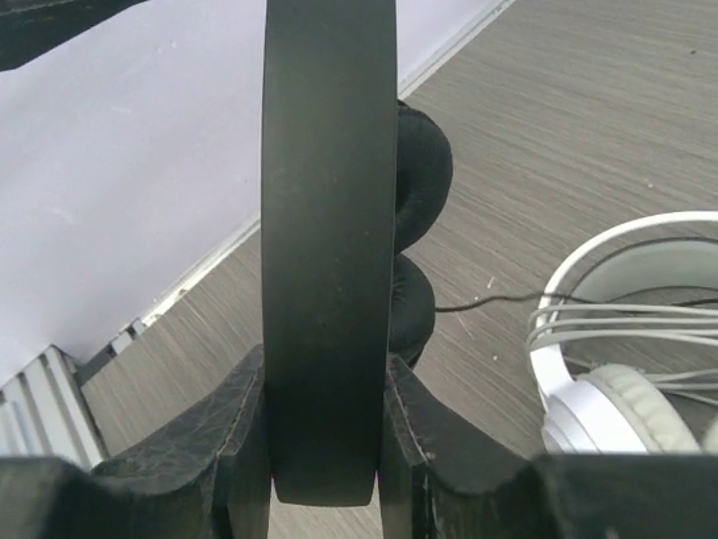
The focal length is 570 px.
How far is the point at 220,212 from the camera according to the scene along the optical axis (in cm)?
66.3

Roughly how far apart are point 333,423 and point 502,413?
12.03 inches

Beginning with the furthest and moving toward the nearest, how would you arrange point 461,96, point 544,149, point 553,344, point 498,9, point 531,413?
point 498,9 → point 461,96 → point 544,149 → point 531,413 → point 553,344

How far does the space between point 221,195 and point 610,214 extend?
0.409 meters

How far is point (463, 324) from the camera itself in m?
0.444

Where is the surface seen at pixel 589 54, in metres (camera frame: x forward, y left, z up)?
(0.571, -0.224, 0.208)

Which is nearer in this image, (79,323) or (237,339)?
(237,339)

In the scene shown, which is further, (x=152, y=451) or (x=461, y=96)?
(x=461, y=96)

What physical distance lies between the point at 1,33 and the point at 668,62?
1.772 ft

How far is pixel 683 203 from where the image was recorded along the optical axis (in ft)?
1.433

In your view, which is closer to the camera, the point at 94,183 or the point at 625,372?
the point at 625,372

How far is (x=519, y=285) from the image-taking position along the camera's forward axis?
1.466 ft

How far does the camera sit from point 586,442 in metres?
0.273

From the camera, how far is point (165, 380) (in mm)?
525

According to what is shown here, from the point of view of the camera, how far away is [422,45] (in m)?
0.723

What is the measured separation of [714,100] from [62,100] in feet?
1.837

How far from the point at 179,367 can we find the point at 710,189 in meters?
0.466

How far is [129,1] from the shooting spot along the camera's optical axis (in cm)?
15.8

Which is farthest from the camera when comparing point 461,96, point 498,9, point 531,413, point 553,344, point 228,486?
point 498,9

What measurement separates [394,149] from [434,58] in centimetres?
62.7

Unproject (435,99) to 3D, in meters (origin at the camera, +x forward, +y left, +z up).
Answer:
(0.617, -0.081, 0.180)

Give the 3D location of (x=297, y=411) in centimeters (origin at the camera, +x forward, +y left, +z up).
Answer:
(11.2, 1.2, -2.8)

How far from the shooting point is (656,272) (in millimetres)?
390
